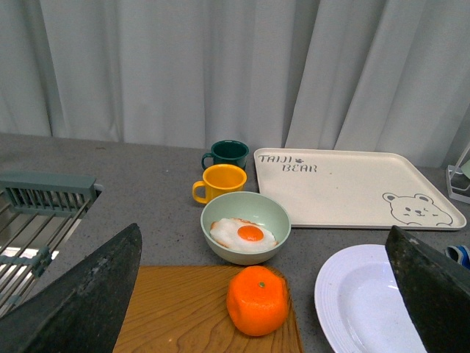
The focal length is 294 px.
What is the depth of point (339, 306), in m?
0.359
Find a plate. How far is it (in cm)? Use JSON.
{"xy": [360, 301], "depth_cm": 39.0}
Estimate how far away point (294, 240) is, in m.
0.490
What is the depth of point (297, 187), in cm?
61.3
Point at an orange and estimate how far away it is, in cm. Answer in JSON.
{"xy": [258, 300], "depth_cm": 31.5}
